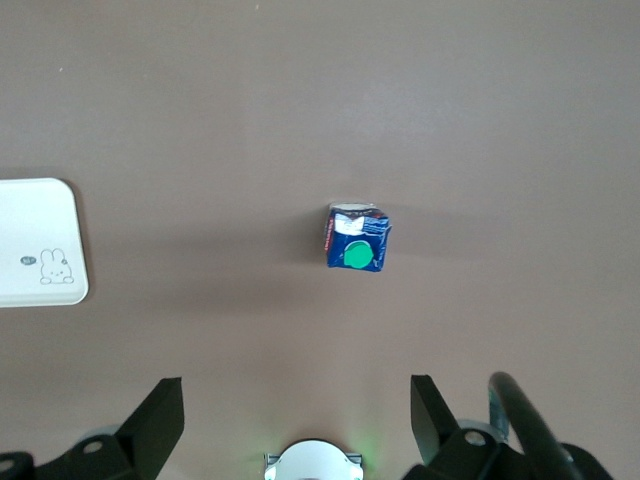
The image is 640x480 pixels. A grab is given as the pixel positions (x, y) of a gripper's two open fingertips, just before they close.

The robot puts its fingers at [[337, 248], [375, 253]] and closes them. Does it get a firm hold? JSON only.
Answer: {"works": false, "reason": "too_narrow"}

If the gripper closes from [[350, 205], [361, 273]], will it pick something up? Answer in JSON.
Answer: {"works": true}

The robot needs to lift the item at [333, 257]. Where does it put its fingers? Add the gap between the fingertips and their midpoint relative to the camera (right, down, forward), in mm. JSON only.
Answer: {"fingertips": [[324, 237], [393, 242]], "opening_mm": 86, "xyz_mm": [45, -2, 480]}

